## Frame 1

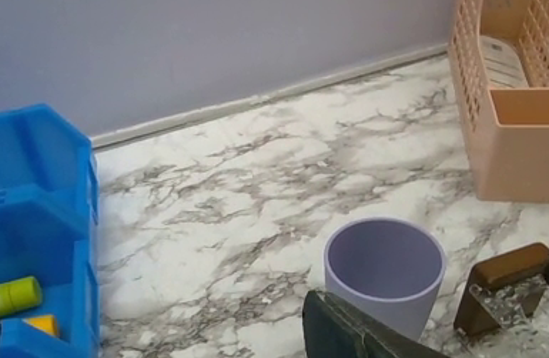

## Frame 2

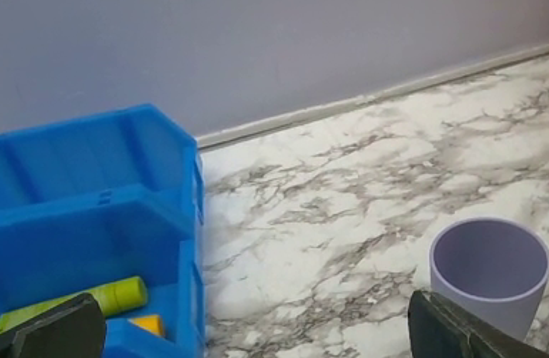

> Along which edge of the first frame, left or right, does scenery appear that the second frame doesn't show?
right
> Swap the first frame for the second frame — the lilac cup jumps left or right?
right
